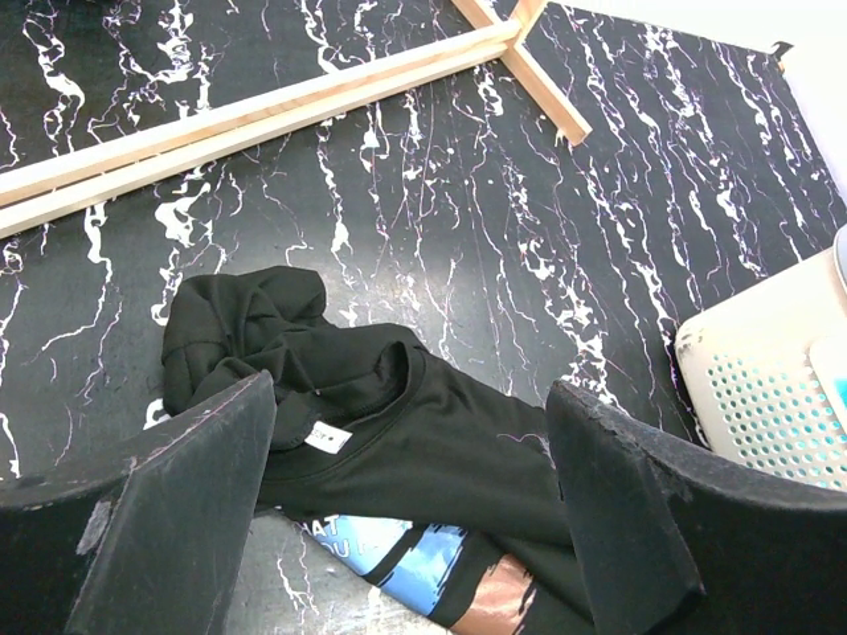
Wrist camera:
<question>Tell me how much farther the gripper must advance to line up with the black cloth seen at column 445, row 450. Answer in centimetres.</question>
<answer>Approximately 7 centimetres</answer>
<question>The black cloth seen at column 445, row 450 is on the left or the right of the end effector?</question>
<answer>Right</answer>
